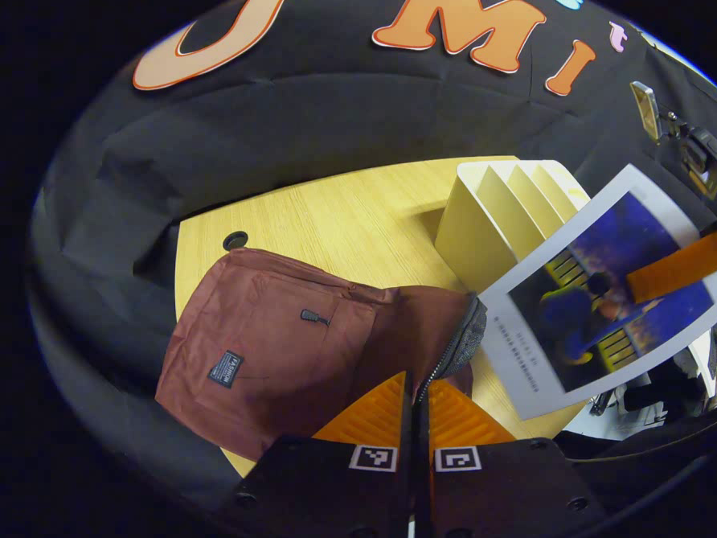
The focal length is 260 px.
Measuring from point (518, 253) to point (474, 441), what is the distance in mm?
430

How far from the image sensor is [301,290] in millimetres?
341

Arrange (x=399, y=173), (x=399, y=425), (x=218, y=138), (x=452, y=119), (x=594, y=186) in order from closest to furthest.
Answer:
(x=399, y=425), (x=218, y=138), (x=452, y=119), (x=399, y=173), (x=594, y=186)

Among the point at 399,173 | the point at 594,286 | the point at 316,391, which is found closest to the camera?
the point at 594,286

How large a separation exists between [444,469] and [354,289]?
0.295 m

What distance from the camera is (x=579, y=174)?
883mm

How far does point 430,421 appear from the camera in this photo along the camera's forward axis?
0.084 metres

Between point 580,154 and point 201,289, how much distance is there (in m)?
1.483

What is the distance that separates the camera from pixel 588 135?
2.100ft

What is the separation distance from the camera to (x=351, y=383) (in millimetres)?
283

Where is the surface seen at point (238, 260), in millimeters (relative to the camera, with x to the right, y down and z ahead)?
(-173, -14, 340)

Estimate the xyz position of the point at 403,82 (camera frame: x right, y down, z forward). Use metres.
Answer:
(0.063, -0.431, 0.387)

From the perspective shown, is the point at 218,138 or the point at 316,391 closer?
the point at 316,391

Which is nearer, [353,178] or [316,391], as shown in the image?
[316,391]

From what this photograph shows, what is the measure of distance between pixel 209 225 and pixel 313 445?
59.6 centimetres

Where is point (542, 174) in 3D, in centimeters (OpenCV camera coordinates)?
(39.5, -24.8, 43.0)

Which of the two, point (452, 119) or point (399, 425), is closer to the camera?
point (399, 425)

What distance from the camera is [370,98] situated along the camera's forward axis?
41.5 centimetres

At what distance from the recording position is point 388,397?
0.107 m

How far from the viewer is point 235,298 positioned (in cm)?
32.1

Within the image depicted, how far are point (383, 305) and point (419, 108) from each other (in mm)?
496

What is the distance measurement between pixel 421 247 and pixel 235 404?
452mm

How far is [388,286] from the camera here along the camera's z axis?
17.88 inches
